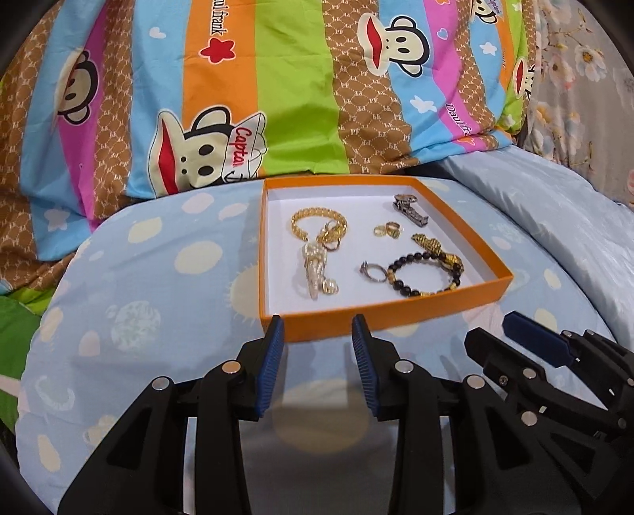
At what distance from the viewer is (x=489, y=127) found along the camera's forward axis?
0.478m

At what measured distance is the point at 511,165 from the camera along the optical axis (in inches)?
16.34

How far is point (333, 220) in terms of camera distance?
0.871 feet

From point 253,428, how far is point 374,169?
1.391 feet

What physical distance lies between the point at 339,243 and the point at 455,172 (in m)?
0.329

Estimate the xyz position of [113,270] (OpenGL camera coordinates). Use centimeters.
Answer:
(-21.9, -1.5, -19.5)

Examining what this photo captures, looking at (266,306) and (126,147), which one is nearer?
(266,306)

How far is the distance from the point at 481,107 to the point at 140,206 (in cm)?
84.5

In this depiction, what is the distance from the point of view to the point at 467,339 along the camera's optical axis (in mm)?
111

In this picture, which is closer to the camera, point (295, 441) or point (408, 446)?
point (408, 446)

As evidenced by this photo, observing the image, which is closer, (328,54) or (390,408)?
(390,408)

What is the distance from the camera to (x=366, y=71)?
1.311ft

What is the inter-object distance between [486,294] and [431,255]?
0.217 ft

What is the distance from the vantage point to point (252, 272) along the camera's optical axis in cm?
20.3

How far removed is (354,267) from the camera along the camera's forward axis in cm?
21.2

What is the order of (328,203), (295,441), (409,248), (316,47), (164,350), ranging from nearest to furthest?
(295,441), (164,350), (409,248), (328,203), (316,47)

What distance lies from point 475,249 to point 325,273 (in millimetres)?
154

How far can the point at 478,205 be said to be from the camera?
1.074 ft

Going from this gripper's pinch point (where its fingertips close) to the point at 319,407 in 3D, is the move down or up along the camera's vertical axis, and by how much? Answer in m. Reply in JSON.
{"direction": "down", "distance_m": 0.051}

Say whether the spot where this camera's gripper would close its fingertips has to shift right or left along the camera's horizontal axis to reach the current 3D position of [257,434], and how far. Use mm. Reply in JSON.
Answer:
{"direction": "left", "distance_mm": 32}

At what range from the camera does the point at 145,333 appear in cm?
14.8

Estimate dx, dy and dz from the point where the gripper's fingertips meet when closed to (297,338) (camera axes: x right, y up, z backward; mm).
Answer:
(-12, -17, -21)

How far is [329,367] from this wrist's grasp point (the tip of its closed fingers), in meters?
0.036

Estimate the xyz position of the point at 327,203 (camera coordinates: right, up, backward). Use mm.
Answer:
(13, 66, -298)

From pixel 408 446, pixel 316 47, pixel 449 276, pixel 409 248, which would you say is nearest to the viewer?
pixel 408 446

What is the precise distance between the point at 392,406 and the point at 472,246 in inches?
8.30

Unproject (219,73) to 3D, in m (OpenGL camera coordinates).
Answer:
(-0.170, 0.320, -0.310)
